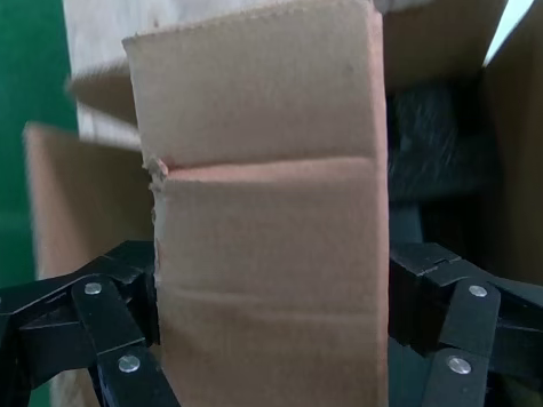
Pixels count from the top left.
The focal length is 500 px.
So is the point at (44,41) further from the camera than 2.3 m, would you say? no
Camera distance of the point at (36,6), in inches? 51.0 in
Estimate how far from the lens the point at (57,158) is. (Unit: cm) 32.1 cm
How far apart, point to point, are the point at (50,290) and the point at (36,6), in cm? 142.4 cm
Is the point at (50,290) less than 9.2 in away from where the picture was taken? yes
